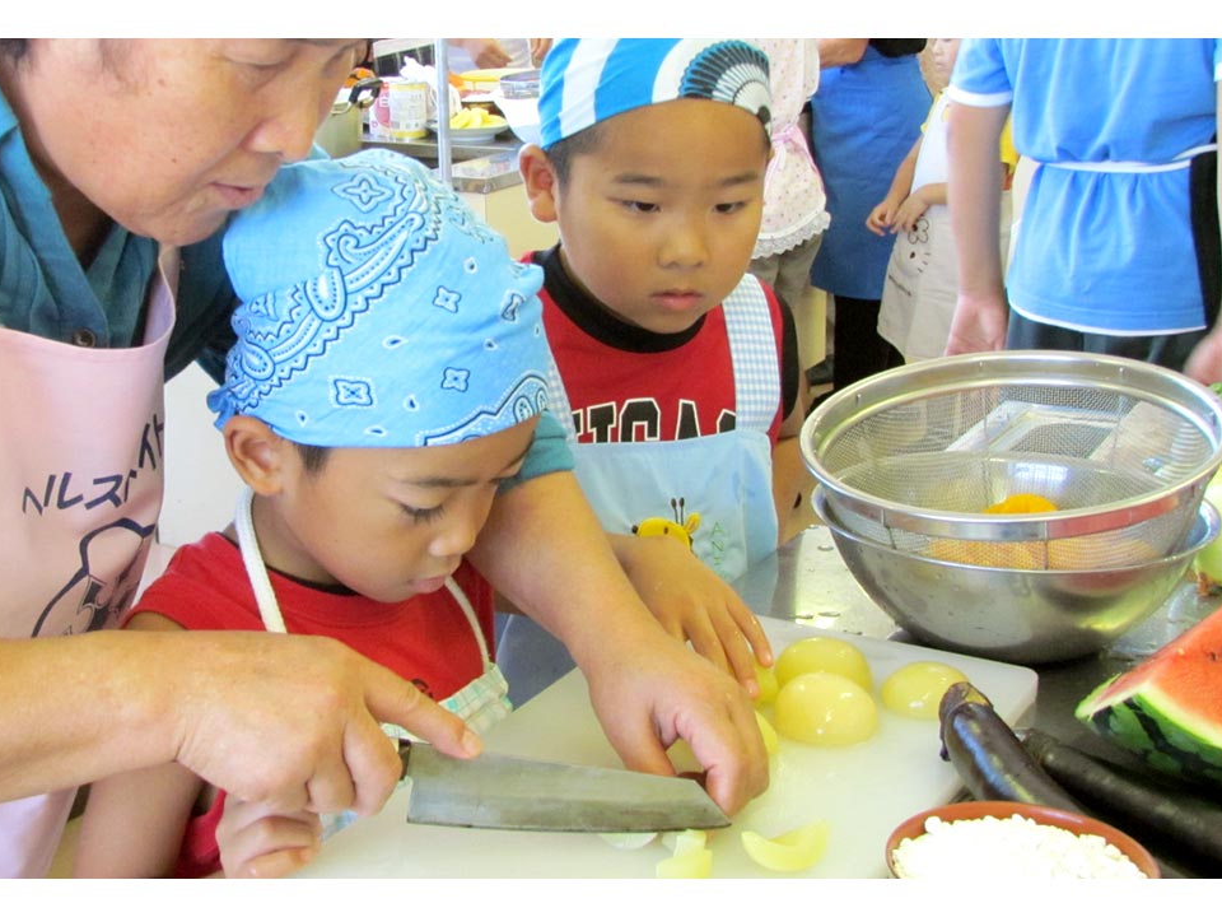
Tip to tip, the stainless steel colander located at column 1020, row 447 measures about 27.3 cm.
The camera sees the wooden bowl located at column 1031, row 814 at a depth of 96.7 cm.
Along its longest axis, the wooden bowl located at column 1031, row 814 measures 11.8 cm.
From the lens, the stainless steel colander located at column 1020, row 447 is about 135.8 cm away.
